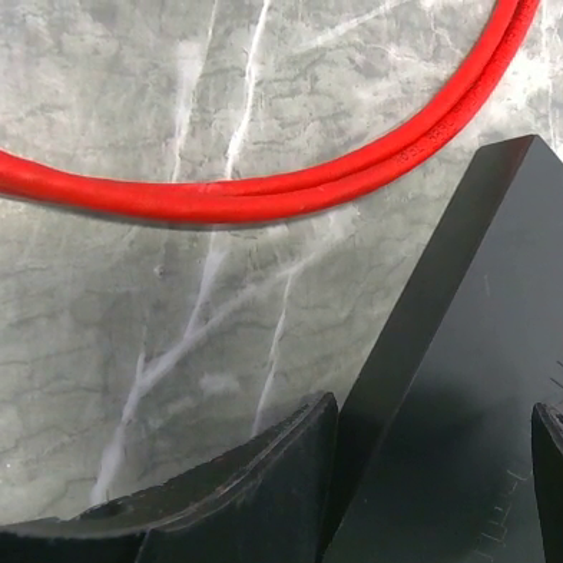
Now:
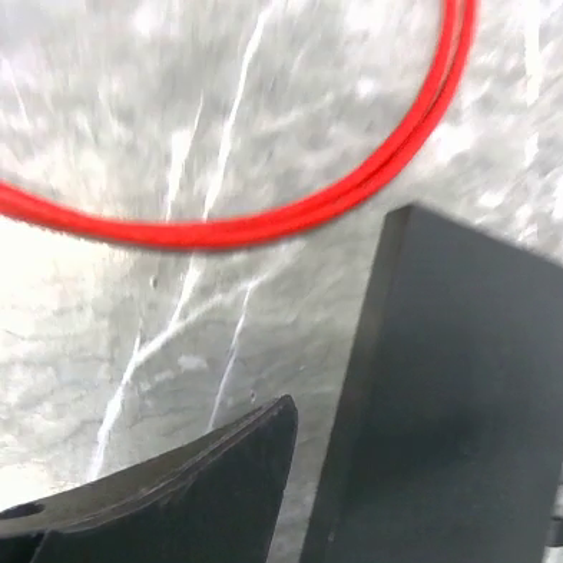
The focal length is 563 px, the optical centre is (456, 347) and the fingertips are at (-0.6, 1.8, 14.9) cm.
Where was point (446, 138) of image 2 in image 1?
[523, 70]
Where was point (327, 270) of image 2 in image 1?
[387, 246]
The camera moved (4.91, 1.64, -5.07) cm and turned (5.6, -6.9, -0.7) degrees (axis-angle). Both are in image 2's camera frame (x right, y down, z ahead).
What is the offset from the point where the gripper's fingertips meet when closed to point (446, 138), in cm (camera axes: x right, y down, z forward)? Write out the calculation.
Match in image 1: (523, 70)
Lens distortion: small
Corrected for the turn = (523, 70) rotated by (-5.6, 6.9, 0.7) degrees = (592, 132)
Disparity in x = 592 - 446 = 146 px
Pixels from centre = 592 - 456 = 136 px
Depth = (focal length * move right - pixels from centre * move ahead) / disparity = (563 * 4.91 - 136 * (-5.07)) / 146 = (2764.33 - (-689.52)) / 146 = 3453.85 / 146 = 23.7 cm
Right of the camera = (x - centre x) * depth / focal length = (446 - 456) * 23.7 / 563 = -0.4 cm
Down from the camera = (y - centre y) * depth / focal length = (138 - 347) * 23.7 / 563 = -8.8 cm
Offset = (right, down, depth) - fingertips = (-0.4, -8.8, 23.7) - (-0.6, 1.8, 14.9) = (0.2, -10.6, 8.8) cm
Between the fingers? no
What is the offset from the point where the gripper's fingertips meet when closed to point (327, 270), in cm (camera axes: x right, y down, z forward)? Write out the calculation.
Match in image 1: (387, 246)
Lens distortion: small
Corrected for the turn = (387, 246) rotated by (-5.6, 6.9, 0.7) degrees = (457, 302)
Disparity in x = 457 - 327 = 130 px
Pixels from centre = 457 - 456 = 1 px
Depth = (focal length * move right - pixels from centre * move ahead) / disparity = (563 * 4.91 - 1 * (-5.07)) / 130 = (2764.33 - (-5.07)) / 130 = 2769.4 / 130 = 21.3 cm
Right of the camera = (x - centre x) * depth / focal length = (327 - 456) * 21.3 / 563 = -4.9 cm
Down from the camera = (y - centre y) * depth / focal length = (270 - 347) * 21.3 / 563 = -2.9 cm
Offset = (right, down, depth) - fingertips = (-4.9, -2.9, 21.3) - (-0.6, 1.8, 14.9) = (-4.3, -4.7, 6.4) cm
Between the fingers? no
